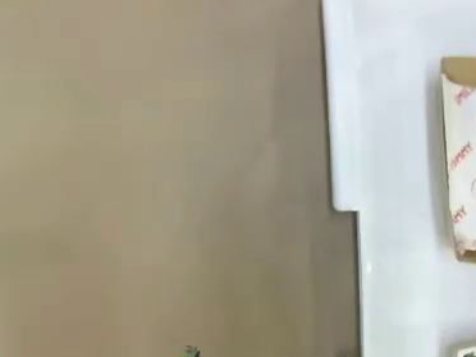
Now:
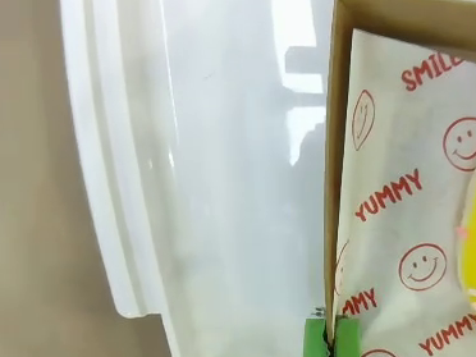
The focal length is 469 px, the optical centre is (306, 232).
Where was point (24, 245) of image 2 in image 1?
[251, 175]
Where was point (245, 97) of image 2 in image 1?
[417, 100]
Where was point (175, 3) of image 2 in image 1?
[387, 49]
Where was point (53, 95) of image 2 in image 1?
[299, 83]
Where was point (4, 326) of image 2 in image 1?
[204, 244]
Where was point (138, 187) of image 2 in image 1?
[366, 134]
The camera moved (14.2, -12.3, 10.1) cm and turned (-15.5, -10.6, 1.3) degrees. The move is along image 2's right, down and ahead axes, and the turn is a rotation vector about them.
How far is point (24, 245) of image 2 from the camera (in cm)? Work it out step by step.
In image 1: (251, 175)
Lens distortion: too large to triangulate
Depth by eye ≈ 18.2 cm
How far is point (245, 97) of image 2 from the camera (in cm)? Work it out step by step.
In image 1: (417, 100)
Lens distortion: too large to triangulate
Depth by eye ≈ 14.6 cm
